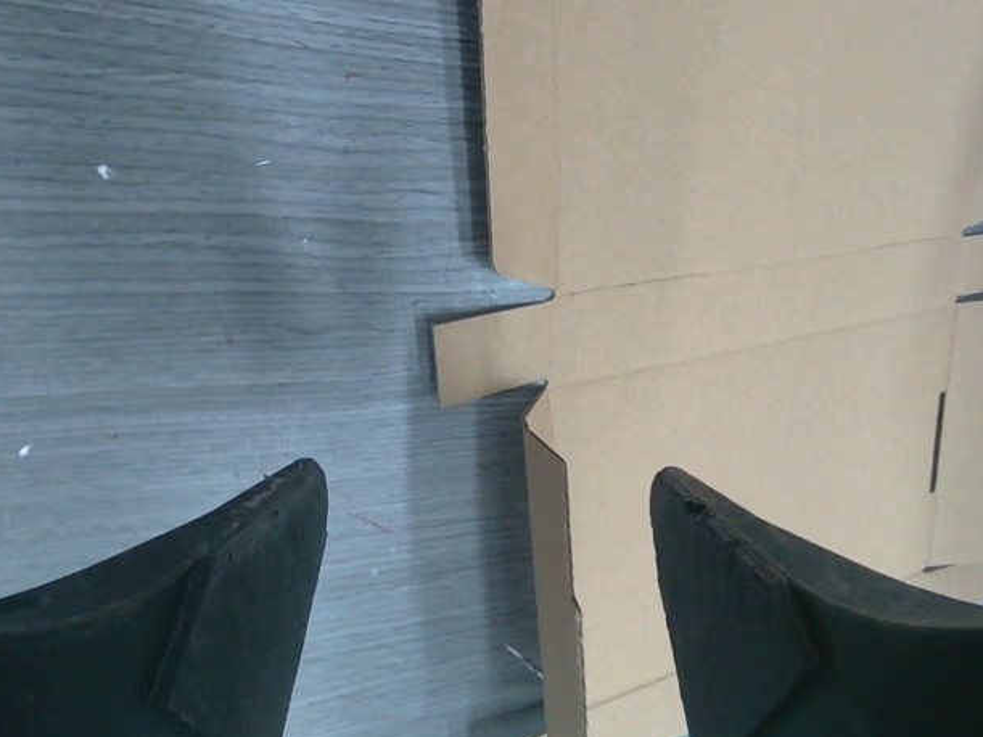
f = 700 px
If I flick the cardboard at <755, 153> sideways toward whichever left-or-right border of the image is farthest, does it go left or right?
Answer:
Left.
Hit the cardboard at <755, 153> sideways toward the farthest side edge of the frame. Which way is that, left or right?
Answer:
Left.
